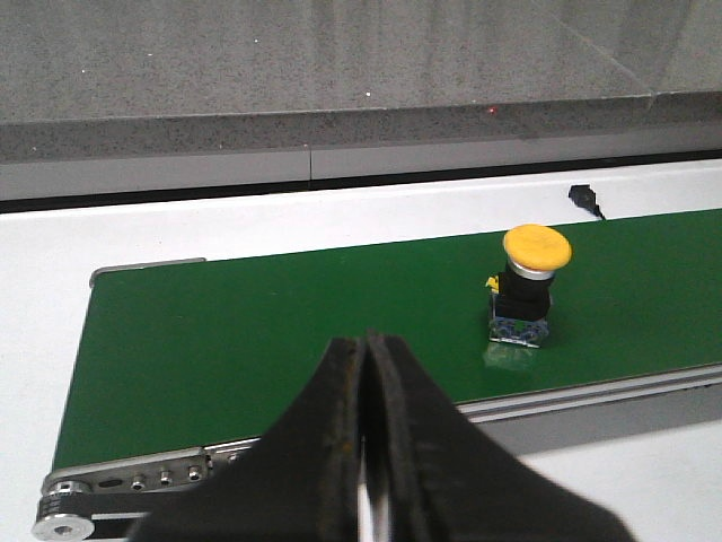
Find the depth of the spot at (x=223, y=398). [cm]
approx. 32.2 cm
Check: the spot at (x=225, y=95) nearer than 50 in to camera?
yes
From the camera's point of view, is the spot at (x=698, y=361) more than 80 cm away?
no
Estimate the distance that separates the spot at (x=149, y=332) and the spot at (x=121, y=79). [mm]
approx. 329 mm
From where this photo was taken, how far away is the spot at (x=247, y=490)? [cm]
approx. 6.2 cm
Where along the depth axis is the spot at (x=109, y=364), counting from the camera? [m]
approx. 0.338 m
